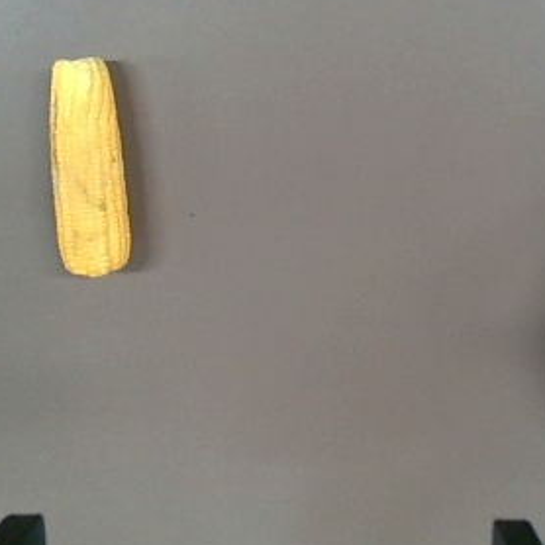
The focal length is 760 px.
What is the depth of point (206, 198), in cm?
57.8
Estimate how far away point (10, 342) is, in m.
0.613
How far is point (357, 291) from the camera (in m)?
0.594
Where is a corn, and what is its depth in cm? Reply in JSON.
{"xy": [89, 169], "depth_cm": 53.5}
